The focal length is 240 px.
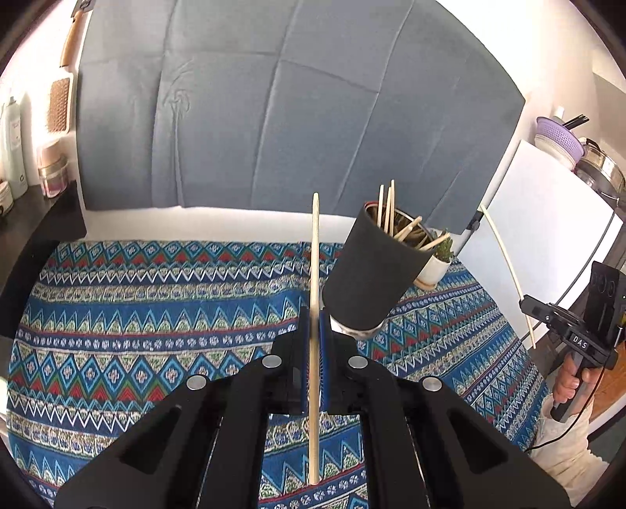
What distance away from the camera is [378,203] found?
0.312 m

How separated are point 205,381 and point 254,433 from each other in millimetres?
27

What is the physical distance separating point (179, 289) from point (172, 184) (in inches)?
8.72

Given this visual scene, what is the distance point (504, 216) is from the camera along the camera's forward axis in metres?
0.691

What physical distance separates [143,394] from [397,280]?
0.319 meters

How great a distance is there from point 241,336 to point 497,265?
0.920 metres

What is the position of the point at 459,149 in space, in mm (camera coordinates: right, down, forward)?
(413, -298, 538)

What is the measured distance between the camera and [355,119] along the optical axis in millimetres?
419

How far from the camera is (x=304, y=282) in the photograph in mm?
385

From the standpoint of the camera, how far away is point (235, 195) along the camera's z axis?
18.08 inches

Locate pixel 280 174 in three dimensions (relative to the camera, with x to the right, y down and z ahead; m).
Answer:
(-0.062, -0.161, 0.459)

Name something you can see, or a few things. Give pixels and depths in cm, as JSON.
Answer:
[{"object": "table", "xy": [156, 313], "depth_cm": 25.7}]

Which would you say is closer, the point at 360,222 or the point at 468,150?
the point at 360,222

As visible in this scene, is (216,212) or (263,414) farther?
(216,212)

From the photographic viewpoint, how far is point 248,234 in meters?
0.520

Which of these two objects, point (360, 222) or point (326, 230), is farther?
point (326, 230)

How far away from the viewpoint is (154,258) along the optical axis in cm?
31.9

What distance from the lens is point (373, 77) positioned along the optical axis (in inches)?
14.28
